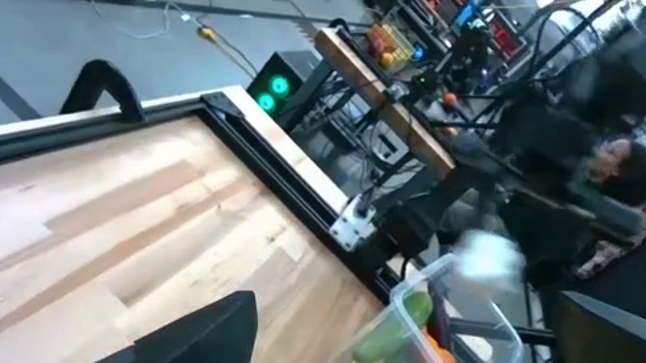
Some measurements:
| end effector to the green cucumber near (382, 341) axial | 335 millimetres |
